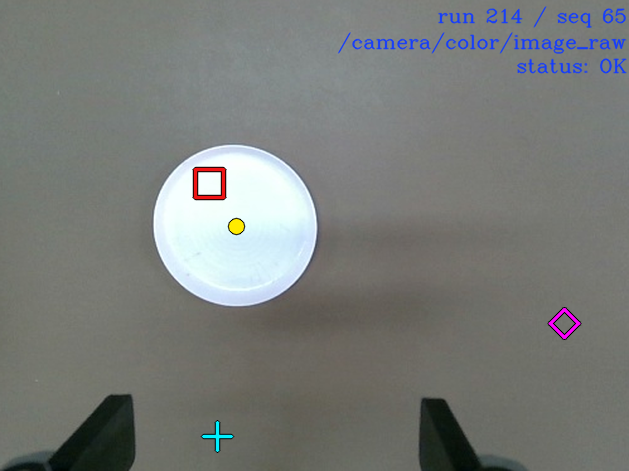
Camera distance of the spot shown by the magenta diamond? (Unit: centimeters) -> approximately 57.7 cm
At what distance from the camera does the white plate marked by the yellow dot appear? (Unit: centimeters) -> approximately 55.6 cm
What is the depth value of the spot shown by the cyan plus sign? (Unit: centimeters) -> approximately 60.4 cm
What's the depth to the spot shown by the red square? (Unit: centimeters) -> approximately 54.7 cm
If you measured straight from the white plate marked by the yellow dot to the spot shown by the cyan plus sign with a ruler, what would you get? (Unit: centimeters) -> approximately 26.7 cm
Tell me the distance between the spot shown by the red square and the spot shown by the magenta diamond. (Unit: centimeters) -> approximately 44.6 cm
